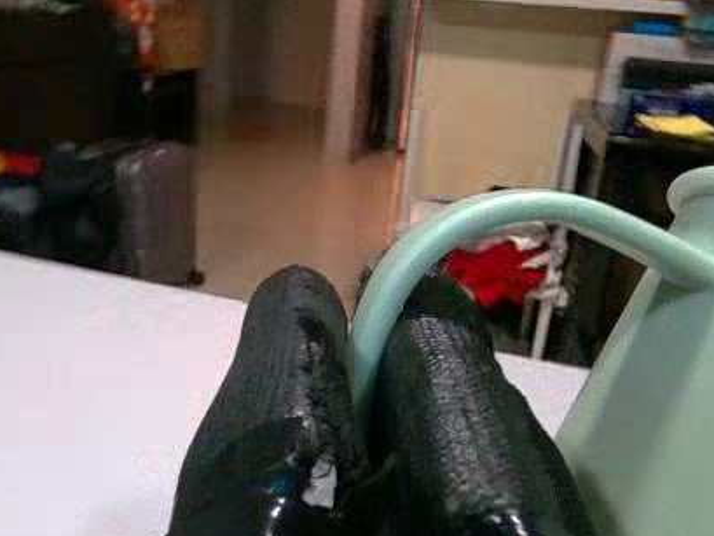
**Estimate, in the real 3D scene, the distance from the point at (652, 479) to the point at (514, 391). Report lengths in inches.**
Around 1.7 inches, point to point.

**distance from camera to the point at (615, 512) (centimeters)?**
10.6 centimeters, roughly.

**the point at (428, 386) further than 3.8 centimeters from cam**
yes

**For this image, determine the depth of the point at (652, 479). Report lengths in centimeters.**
The camera is 10.3 centimeters from the point at (652, 479).

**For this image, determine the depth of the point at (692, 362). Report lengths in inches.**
The point at (692, 362) sits about 4.0 inches away.

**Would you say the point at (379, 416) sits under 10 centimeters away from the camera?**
yes

